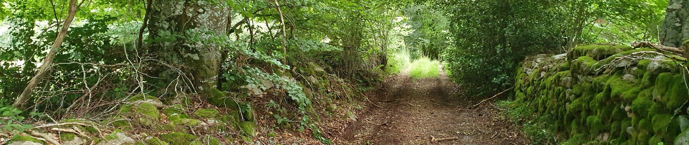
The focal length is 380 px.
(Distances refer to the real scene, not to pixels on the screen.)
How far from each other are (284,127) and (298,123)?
0.28 m

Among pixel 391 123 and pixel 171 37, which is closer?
pixel 171 37

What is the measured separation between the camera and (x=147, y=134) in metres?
3.07

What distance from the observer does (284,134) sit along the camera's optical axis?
16.3 feet

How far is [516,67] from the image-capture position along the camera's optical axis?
24.9 feet

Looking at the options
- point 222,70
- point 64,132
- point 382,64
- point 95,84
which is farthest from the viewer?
point 382,64

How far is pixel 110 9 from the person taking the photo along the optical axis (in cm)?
851

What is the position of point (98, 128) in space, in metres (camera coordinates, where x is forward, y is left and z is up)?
(2.80, 1.83, -0.42)

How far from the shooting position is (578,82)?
4.49m

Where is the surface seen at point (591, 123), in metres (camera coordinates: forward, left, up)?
(3.85, -2.52, -0.52)

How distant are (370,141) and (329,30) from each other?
237cm

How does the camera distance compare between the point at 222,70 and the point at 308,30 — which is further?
the point at 308,30

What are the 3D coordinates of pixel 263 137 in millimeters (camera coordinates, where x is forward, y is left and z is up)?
(4457, 955, -775)

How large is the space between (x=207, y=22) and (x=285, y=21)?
6.39 ft

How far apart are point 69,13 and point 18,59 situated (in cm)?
123

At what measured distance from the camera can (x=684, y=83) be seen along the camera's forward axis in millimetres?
2680

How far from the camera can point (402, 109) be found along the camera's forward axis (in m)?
7.64

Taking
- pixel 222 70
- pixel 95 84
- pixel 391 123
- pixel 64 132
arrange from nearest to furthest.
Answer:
pixel 64 132 → pixel 95 84 → pixel 222 70 → pixel 391 123

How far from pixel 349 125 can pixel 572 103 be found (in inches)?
131

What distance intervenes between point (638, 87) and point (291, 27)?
13.6 feet

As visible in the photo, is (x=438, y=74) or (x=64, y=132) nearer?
(x=64, y=132)

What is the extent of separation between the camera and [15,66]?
13.3 feet

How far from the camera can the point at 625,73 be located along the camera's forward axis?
3.72m
